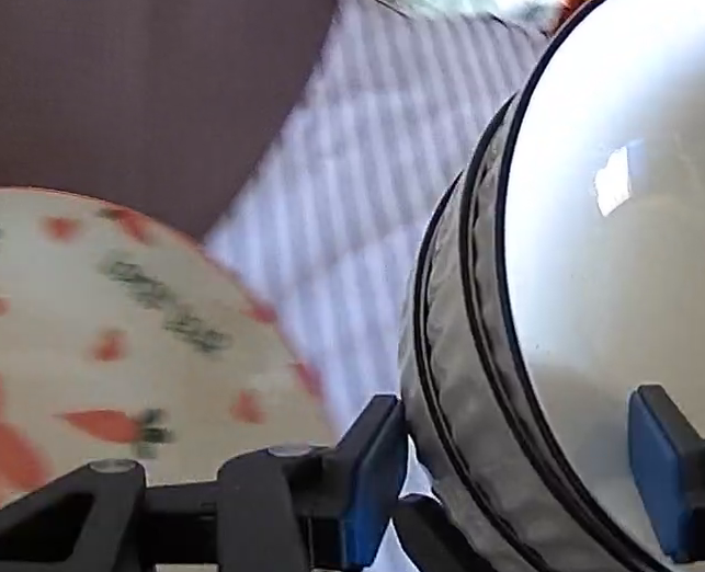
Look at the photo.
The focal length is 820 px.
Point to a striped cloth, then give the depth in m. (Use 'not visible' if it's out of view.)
(372, 115), 0.39 m
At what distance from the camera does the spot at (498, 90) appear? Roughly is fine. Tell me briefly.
The depth is 0.43 m.
